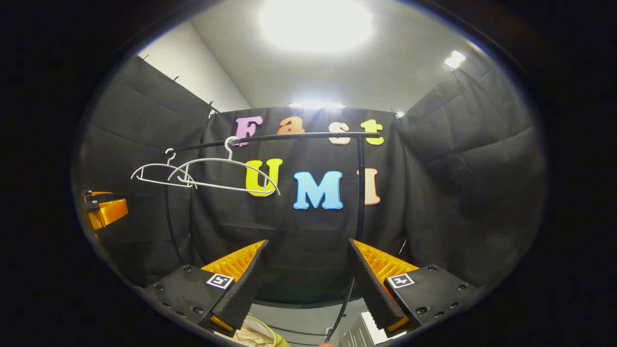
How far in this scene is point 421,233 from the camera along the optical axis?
754 mm

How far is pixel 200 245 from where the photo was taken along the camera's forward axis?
2.947ft

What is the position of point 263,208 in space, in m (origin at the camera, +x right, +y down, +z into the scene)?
(-0.331, 0.257, 1.047)

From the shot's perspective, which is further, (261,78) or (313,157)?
(261,78)

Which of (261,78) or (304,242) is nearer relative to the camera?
(304,242)

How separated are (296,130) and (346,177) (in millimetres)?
601

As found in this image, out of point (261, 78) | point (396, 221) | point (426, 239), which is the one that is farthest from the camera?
point (261, 78)

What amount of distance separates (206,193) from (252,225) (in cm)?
49.4

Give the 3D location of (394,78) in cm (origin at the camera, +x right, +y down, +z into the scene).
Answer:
(141.8, -188.9, 180.8)

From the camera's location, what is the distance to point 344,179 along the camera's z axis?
1.089 metres

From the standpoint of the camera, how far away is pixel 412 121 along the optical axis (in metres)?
0.917

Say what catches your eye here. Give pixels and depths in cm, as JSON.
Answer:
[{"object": "black rail", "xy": [289, 137], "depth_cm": 44.7}]

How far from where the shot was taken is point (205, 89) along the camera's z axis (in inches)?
62.21

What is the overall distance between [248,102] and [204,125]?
6.923 ft

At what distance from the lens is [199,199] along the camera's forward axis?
3.321 feet

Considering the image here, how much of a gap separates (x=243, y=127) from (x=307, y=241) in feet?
3.970

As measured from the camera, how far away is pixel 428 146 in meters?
0.769

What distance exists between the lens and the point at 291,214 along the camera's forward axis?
1.038m
